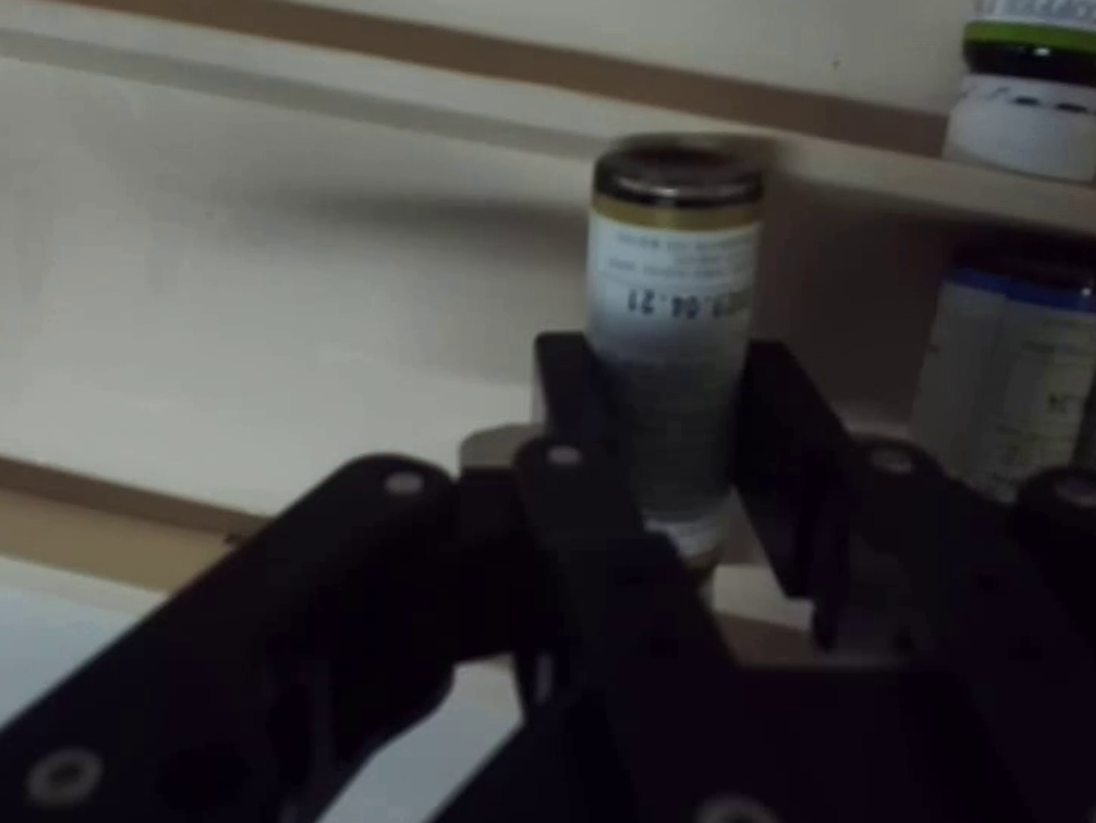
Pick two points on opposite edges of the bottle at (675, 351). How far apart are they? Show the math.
Physical span ~ 2.2 cm
Opposite edges: (587, 343), (743, 358)
Span in pixels = sqrt((743 - 587)**2 + (358 - 343)**2) = 157 px
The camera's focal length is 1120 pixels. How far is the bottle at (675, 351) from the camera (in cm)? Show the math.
Distance from the camera = focal length * physical span / span in pixels = 1120 * 2.2 / 157 = 15.7 cm
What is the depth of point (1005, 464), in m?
0.169
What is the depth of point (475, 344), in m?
0.198
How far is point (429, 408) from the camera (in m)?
0.200
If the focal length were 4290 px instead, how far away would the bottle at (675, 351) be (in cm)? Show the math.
Distance from the camera = focal length * physical span / span in pixels = 4290 * 2.2 / 157 = 60.1 cm
